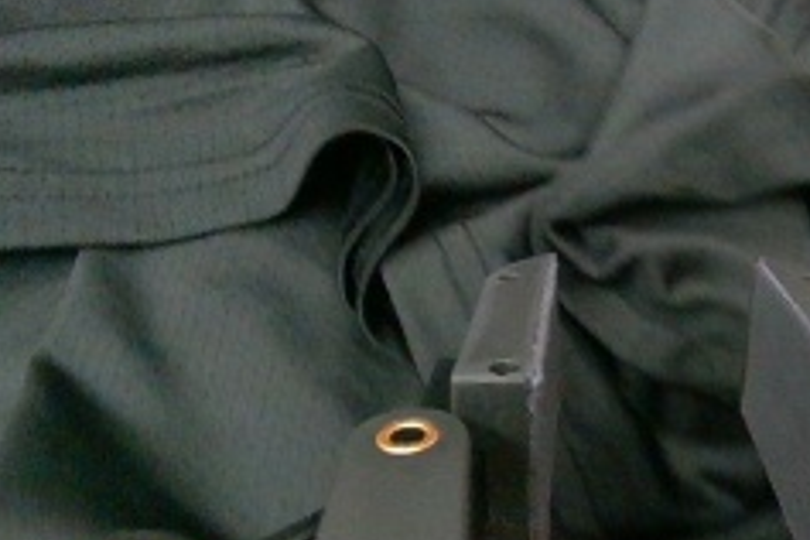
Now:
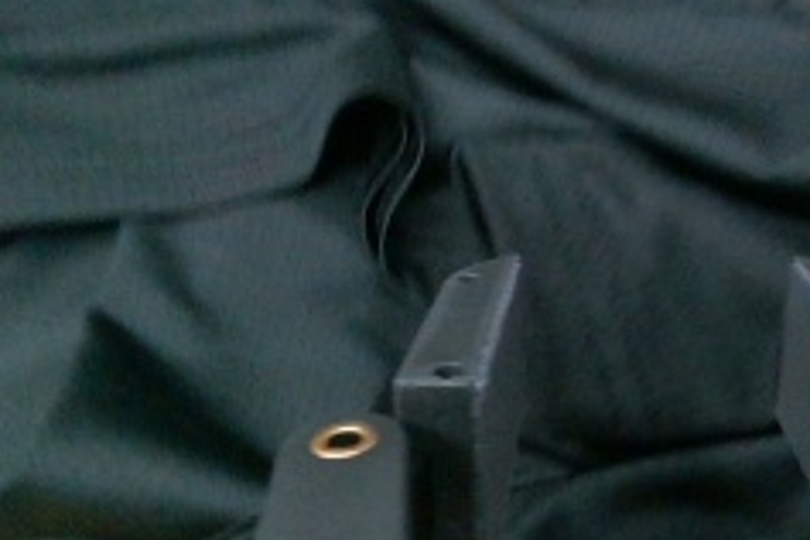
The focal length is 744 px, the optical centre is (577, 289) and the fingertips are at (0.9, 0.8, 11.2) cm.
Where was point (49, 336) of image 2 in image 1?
out of view
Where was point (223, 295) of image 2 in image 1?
[184, 342]
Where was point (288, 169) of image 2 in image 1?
[262, 201]
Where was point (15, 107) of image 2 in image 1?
out of view
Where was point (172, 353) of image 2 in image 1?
[124, 409]
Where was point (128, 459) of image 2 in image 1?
out of view
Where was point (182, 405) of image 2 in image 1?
[131, 470]
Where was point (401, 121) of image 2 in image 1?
[388, 154]
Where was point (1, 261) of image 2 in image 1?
out of view
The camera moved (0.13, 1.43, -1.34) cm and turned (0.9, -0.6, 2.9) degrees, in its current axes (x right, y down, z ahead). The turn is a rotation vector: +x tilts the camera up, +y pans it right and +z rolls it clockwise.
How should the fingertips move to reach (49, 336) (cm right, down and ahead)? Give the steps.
Same point in image 1: out of view, so can't triangulate
Depth ≈ 15.3 cm
Right of the camera = (x − centre x) × depth / focal length = (49 − 577) × 15.3 / 744 = -10.9 cm
Down from the camera = (y − centre y) × depth / focal length = (336 − 289) × 15.3 / 744 = 1.0 cm
Offset = (right, down, depth) − fingertips = (-10.9, 1.0, 15.3) − (0.9, 0.8, 11.2) = (-11.8, 0.2, 4.1) cm
Between the fingers? no
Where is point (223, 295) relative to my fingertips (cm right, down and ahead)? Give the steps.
Same point in image 1: (184, 342)
Lens distortion: small
With the camera's turn undone = (184, 342) rotated by (-0.9, 0.6, -2.9) degrees = (197, 373)
Shift in y = 373 − 295 = 78 px
Pixels from centre = 373 − 289 = 84 px
Depth = (focal length × move down − pixels from centre × move ahead) / shift = (744 × 1.43 − 84 × (-1.34)) / 78 = (1063.92 − (-112.56)) / 78 = 1176.48 / 78 = 15.1 cm
Right of the camera = (x − centre x) × depth / focal length = (223 − 577) × 15.1 / 744 = -7.2 cm
Down from the camera = (y − centre y) × depth / focal length = (295 − 289) × 15.1 / 744 = 0.1 cm
Offset = (right, down, depth) − fingertips = (-7.2, 0.1, 15.1) − (0.9, 0.8, 11.2) = (-8.1, -0.7, 3.9) cm
Between the fingers? no
